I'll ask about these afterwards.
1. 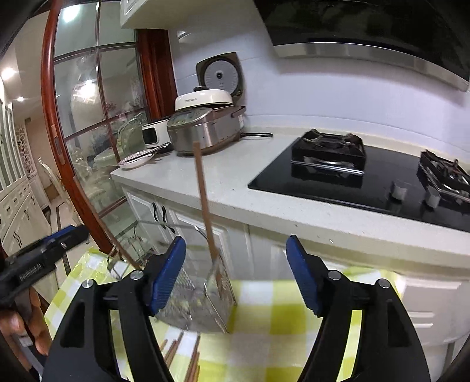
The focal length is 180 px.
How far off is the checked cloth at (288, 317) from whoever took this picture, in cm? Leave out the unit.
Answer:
23.6
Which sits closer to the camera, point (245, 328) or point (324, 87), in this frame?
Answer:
point (245, 328)
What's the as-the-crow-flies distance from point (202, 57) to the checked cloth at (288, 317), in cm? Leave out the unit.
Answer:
117.3
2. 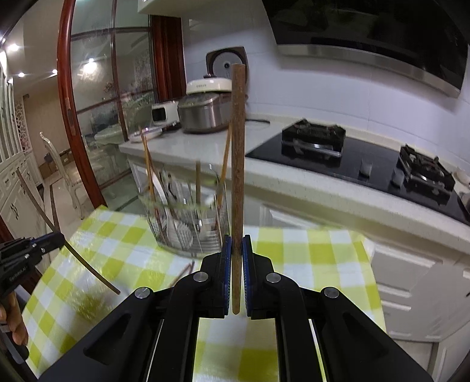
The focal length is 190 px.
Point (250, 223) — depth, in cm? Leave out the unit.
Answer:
59.7
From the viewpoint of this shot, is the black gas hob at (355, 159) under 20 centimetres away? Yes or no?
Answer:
no
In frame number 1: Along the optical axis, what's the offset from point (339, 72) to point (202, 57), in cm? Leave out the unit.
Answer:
27.6
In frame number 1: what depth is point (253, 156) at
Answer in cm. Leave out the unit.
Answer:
59.4
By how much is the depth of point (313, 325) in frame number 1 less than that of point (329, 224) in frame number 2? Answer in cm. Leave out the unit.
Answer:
21.7
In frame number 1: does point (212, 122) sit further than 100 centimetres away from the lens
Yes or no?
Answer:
no
